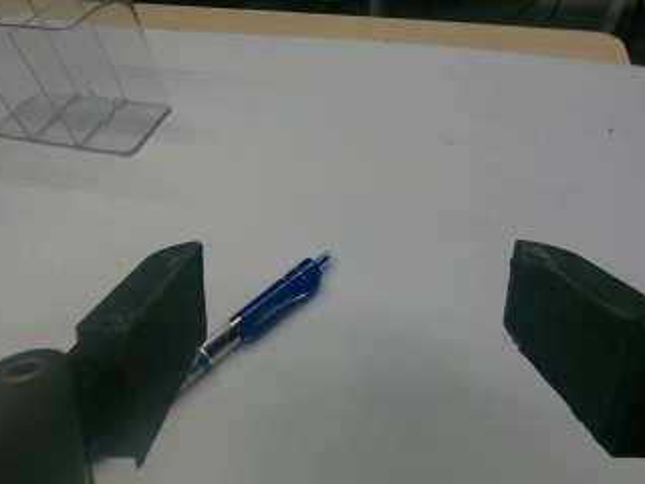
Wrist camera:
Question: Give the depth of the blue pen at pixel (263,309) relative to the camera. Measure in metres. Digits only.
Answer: 0.200

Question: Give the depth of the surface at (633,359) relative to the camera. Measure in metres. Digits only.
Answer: 0.067

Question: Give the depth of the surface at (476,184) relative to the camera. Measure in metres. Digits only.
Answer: 0.253

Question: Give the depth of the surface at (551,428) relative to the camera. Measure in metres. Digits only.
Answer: 0.168

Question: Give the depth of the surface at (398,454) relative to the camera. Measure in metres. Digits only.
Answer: 0.165

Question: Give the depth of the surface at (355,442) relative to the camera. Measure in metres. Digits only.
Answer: 0.169

